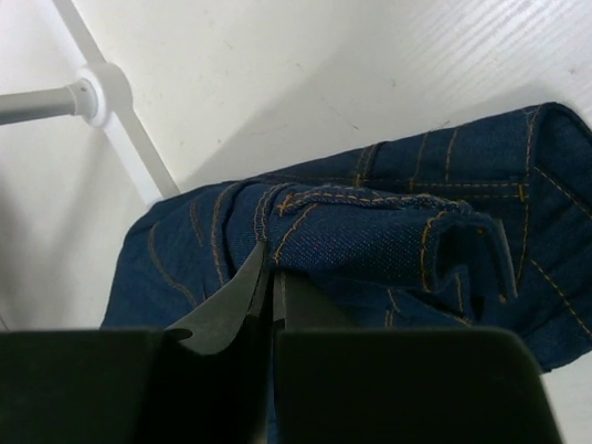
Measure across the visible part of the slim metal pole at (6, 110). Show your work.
Physical span ≈ 2.1 cm
Edge pixels: (4, 96), (8, 123)
Span in pixels = √((8 − 4)² + (123 − 96)²) = 27 px
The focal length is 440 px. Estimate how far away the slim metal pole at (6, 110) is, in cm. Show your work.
Depth = focal length × physical span / span in pixels = 440 × 2.1 / 27 = 34.2 cm
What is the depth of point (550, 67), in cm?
21.0
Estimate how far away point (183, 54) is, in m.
0.350
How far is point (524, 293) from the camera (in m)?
0.232
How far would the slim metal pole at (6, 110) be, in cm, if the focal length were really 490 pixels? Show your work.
Depth = focal length × physical span / span in pixels = 490 × 2.1 / 27 = 38.1 cm
